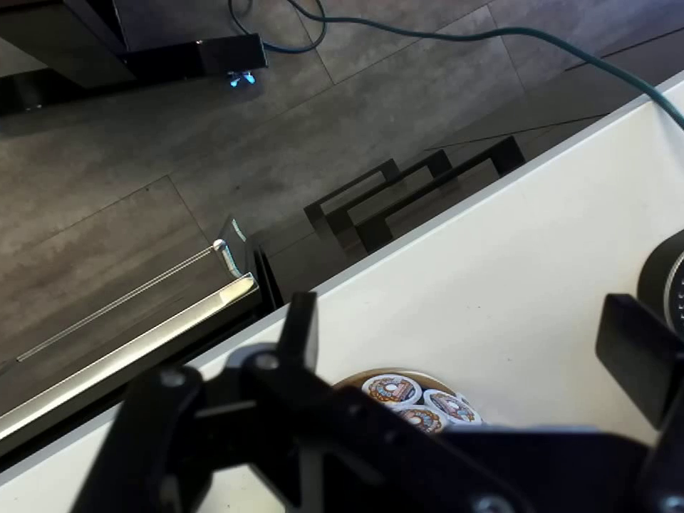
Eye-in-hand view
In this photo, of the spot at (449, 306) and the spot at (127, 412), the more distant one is the spot at (449, 306).
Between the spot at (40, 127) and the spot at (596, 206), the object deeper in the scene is the spot at (40, 127).
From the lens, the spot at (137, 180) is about 122 cm away.
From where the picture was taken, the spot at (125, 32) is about 119 cm away.
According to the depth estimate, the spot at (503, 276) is 50 cm from the camera.
